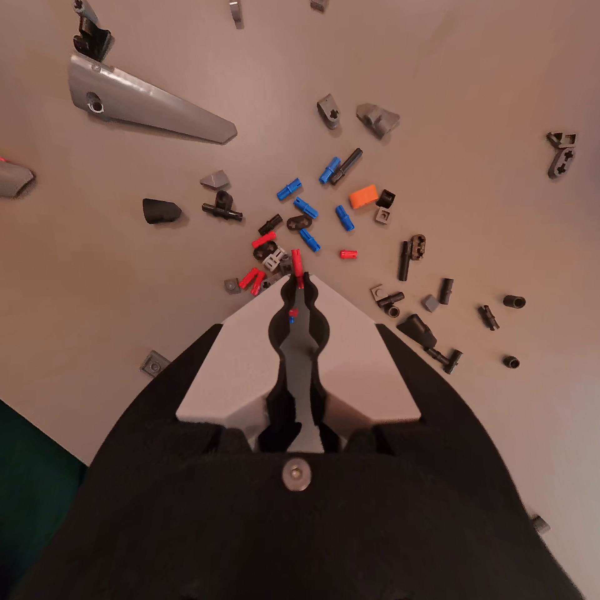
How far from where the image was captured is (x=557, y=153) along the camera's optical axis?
5.61 inches

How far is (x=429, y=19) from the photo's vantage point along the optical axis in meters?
0.135

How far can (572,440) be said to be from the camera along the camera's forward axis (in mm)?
168

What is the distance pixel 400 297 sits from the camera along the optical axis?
0.154 metres

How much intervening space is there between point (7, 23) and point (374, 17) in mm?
205

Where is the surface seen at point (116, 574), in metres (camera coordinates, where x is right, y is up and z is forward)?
(-0.028, -0.041, 0.038)

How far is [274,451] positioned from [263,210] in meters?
0.162

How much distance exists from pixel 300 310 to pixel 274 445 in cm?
9.7

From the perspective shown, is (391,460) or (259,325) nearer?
(391,460)

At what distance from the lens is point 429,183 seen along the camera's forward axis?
0.485 ft

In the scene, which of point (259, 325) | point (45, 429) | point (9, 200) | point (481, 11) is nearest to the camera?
point (259, 325)

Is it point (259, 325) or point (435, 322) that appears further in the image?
point (435, 322)

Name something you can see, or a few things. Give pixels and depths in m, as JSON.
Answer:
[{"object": "loose parts mid-desk", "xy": [487, 81], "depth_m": 0.139}, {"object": "red pin", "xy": [297, 267], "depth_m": 0.150}]

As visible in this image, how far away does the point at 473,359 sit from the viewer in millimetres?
162

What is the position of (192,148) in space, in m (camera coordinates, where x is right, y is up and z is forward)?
(-0.064, 0.090, 0.149)

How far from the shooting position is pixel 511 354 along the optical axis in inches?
6.33

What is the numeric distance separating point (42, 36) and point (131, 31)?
0.051 metres

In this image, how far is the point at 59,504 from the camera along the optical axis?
22.7 centimetres
